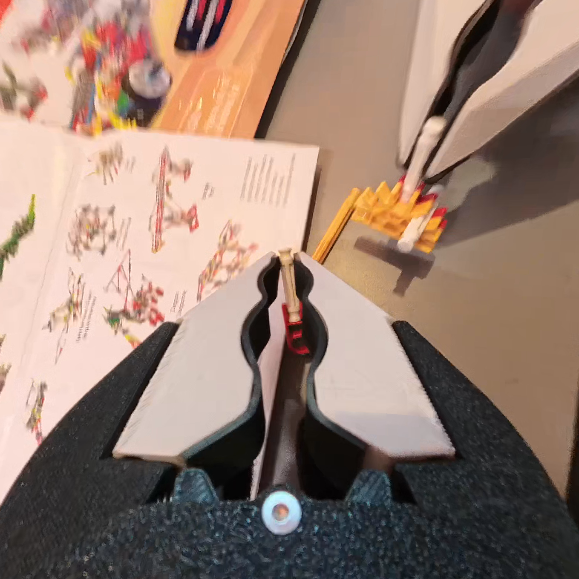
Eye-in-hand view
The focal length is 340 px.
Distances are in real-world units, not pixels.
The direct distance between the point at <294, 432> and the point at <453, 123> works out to 0.142 m.
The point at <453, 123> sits 0.115 m from the camera.
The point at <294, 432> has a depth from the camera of 0.162 m.
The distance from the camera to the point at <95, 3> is 0.250 m.
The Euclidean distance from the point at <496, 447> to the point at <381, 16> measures 0.245 m.
